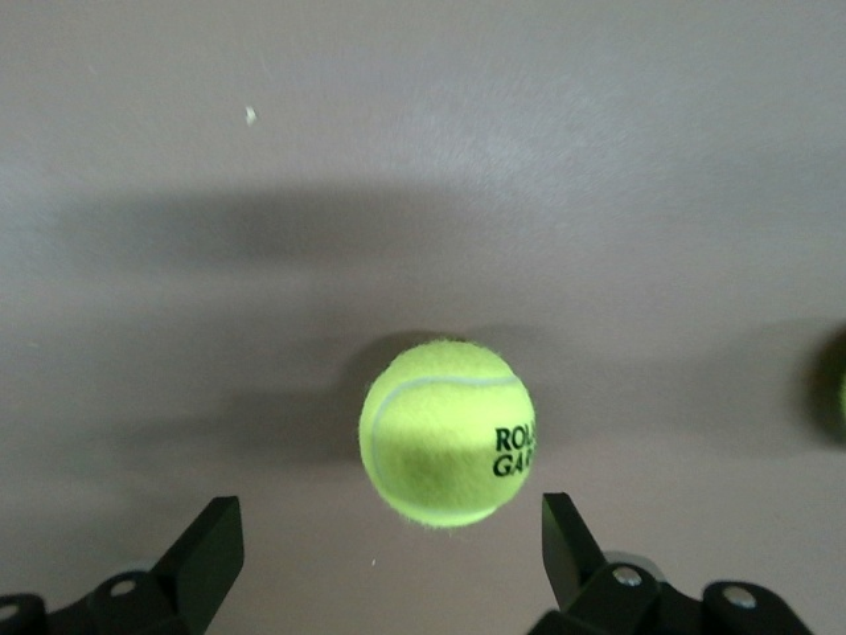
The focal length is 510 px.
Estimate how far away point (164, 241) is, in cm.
21.0
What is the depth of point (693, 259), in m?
0.216
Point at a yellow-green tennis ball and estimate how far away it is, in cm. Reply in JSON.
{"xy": [447, 416], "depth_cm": 17.0}
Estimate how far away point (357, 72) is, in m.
0.197
